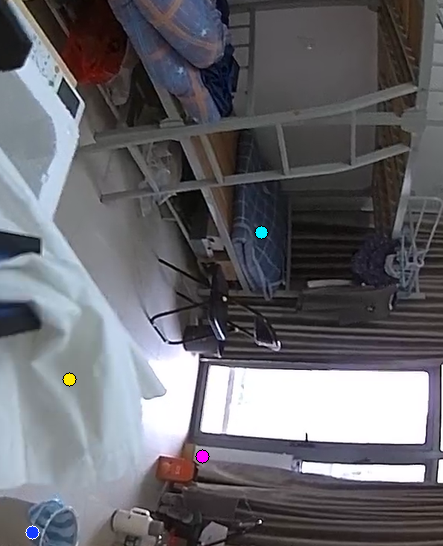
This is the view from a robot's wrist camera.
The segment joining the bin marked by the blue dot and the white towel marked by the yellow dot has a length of 1.43 metres.
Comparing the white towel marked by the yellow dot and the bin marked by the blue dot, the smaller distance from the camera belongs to the white towel.
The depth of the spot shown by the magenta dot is 3.41 metres.
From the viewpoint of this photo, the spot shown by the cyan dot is 3.24 metres away.
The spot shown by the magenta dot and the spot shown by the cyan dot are 1.78 metres apart.
